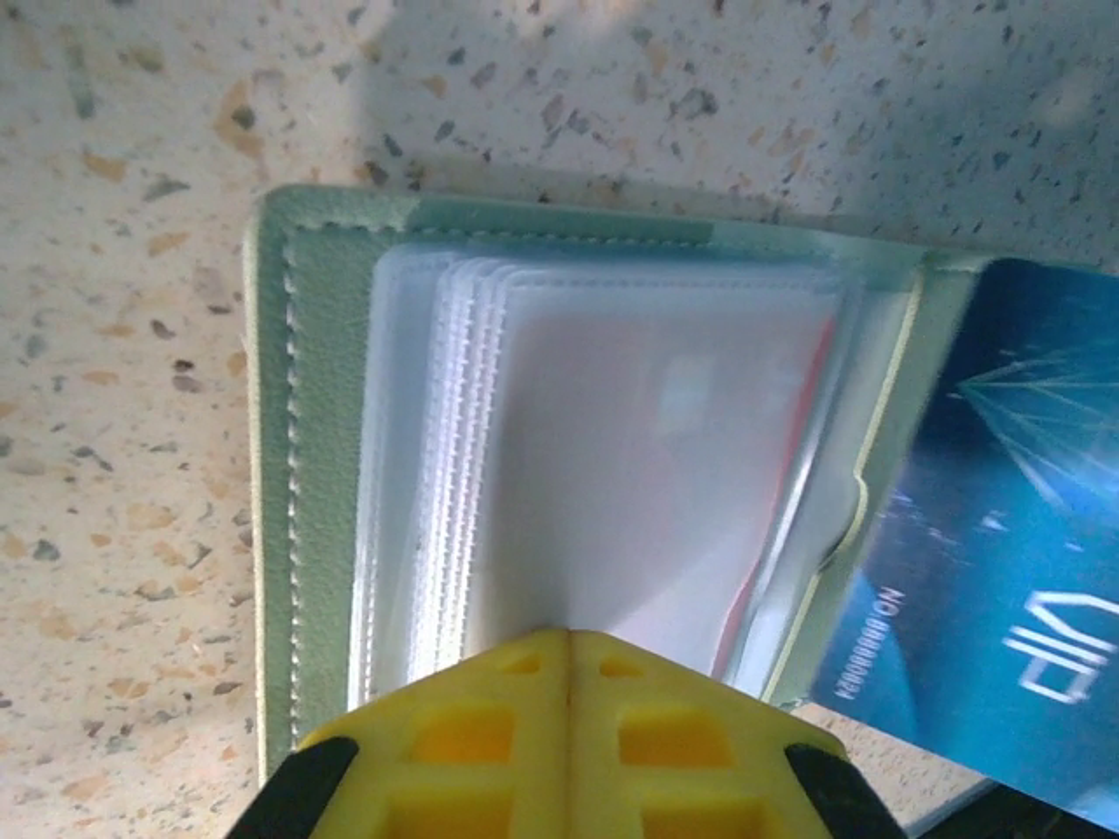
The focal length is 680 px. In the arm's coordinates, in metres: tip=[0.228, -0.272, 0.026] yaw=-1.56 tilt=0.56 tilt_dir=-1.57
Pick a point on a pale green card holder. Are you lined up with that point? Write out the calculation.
Pale green card holder: pixel (317, 243)
Where the gripper would land: (515, 600)
Gap right in the picture ~ -0.022 m
Gap up in the picture ~ 0.059 m
Picture right, in the arm's axes = (cos(yaw), sin(yaw)) = (cos(-1.56), sin(-1.56)) = (0.011, -1.000)
Picture up, in the arm's axes = (-sin(yaw), cos(yaw)) = (1.000, 0.011)
Move = gap right * picture right + gap up * picture up = -0.022 * (0.011, -1.000) + 0.059 * (1.000, 0.011) = (0.059, 0.023) m
Goal = tip + move = (0.228, -0.272) + (0.059, 0.023) = (0.287, -0.249) m
Length of the move = sqrt(0.059**2 + 0.023**2) = 0.063 m
Lined up (within 0.02 m)? 0.063 >= 0.02, so no
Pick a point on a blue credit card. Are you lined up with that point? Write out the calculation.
Blue credit card: pixel (973, 647)
Where the gripper would land: (515, 600)
Gap right in the picture ~ 0.060 m
Gap up in the picture ~ -0.009 m
Picture right, in the arm's axes = (cos(yaw), sin(yaw)) = (cos(-1.56), sin(-1.56)) = (0.011, -1.000)
Picture up, in the arm's axes = (-sin(yaw), cos(yaw)) = (1.000, 0.011)
Move = gap right * picture right + gap up * picture up = 0.060 * (0.011, -1.000) + (-0.009) * (1.000, 0.011) = (-0.008, -0.060) m
Goal = tip + move = (0.228, -0.272) + (-0.008, -0.060) = (0.220, -0.332) m
Length of the move = sqrt((-0.008)**2 + (-0.060)**2) = 0.061 m
Lined up (within 0.02 m)? 0.061 >= 0.02, so no
